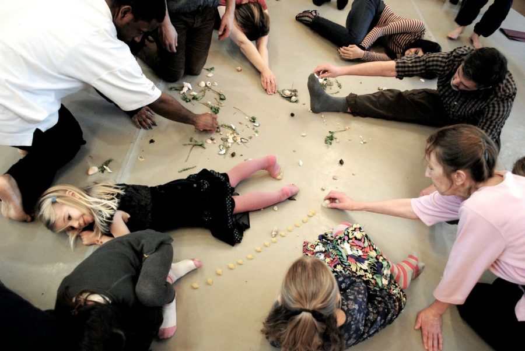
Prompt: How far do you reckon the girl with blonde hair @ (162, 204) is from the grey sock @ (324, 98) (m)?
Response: Around 1.04m

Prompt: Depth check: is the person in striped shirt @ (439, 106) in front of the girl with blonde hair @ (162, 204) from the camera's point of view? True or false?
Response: False

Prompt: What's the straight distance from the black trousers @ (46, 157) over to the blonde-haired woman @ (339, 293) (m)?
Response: Around 1.34m

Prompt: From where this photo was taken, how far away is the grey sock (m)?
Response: Around 2.38m

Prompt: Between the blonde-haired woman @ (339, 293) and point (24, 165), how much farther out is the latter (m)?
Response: Around 0.37m

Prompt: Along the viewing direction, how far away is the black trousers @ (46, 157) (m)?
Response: Around 1.93m

